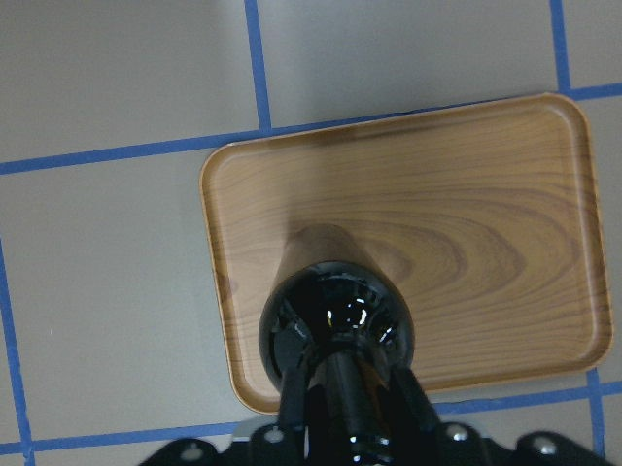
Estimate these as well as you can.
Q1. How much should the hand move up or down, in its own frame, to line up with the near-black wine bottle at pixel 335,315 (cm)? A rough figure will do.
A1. up by 2

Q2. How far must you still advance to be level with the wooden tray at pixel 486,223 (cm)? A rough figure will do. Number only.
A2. 21

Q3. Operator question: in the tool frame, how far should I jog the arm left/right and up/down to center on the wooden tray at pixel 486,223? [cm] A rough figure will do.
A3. right by 13; up by 4

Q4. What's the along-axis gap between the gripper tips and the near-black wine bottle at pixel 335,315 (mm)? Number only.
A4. 31

